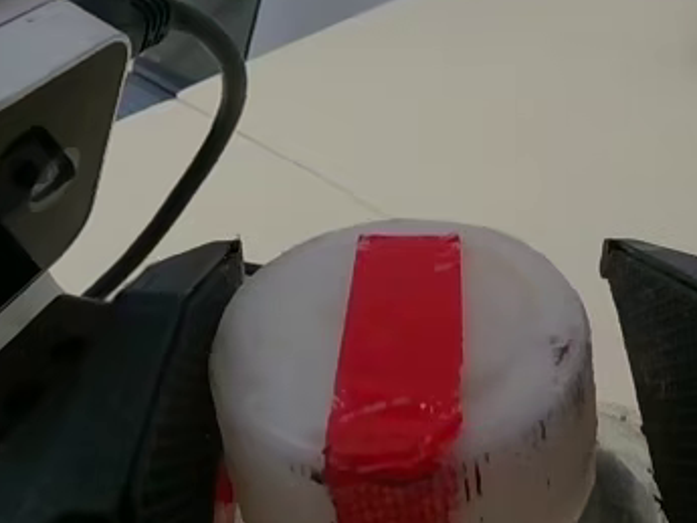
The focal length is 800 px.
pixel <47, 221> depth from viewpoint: 101 mm
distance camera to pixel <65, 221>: 105 mm
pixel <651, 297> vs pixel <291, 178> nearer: pixel <651, 297>
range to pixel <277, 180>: 517 mm
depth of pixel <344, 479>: 73 mm
